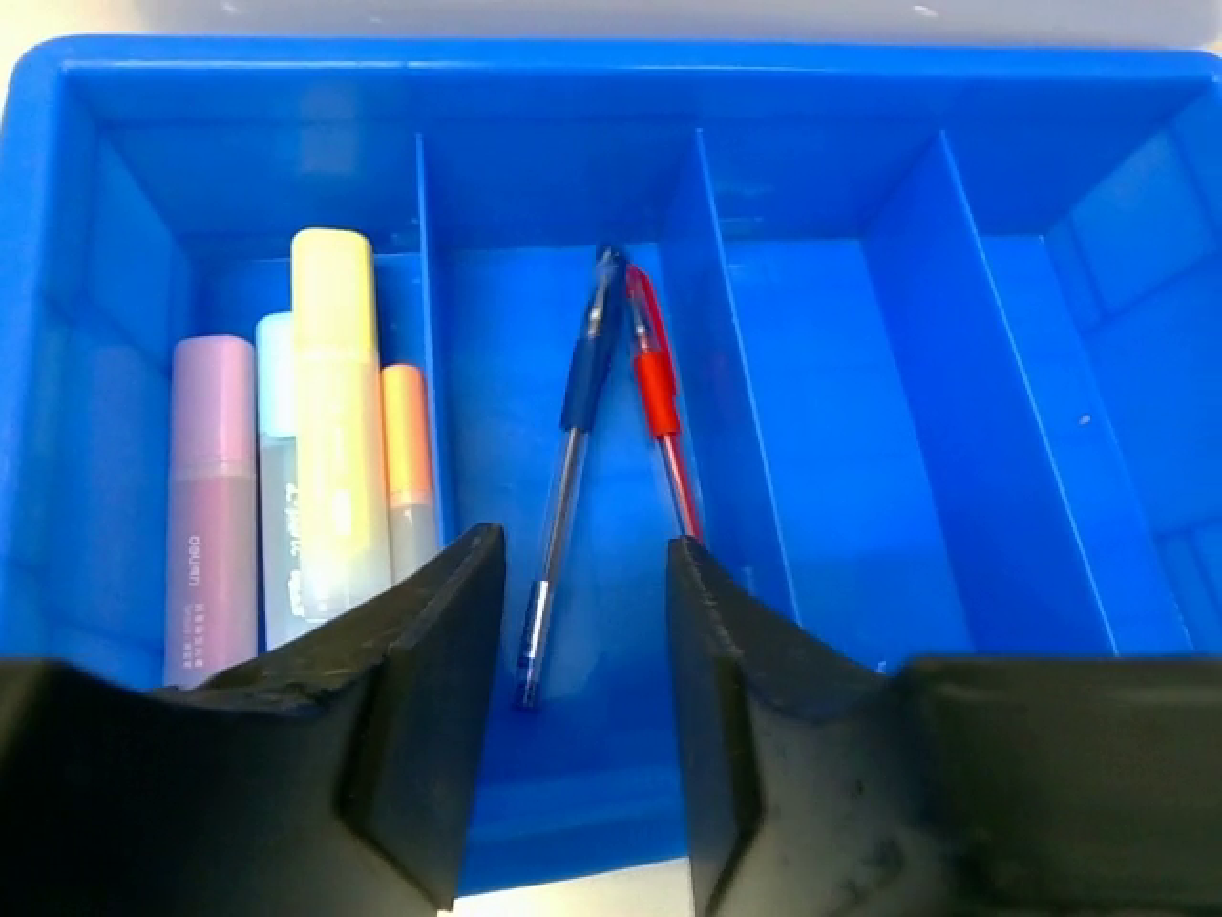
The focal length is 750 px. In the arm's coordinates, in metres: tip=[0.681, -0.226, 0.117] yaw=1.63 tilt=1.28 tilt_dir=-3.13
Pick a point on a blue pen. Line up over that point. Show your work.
Blue pen: at (604, 314)
Where the gripper would land: (548, 623)
Offset right in the picture ≈ 0.014 m
Offset up in the picture ≈ 0.104 m
Picture right, in the arm's axes = (cos(yaw), sin(yaw)) = (cos(1.63), sin(1.63)) = (-0.059, 0.998)
Picture up, in the arm's axes = (-sin(yaw), cos(yaw)) = (-0.998, -0.059)
Move = offset right · picture right + offset up · picture up = 0.014 · (-0.059, 0.998) + 0.104 · (-0.998, -0.059) = (-0.105, 0.008) m
Target = tip + move = (0.681, -0.226) + (-0.105, 0.008) = (0.576, -0.218) m
Distance to move = √((-0.105)² + 0.008²) = 0.105 m
Already lined up (within 0.02 m)? 0.105 ≥ 0.02, so no
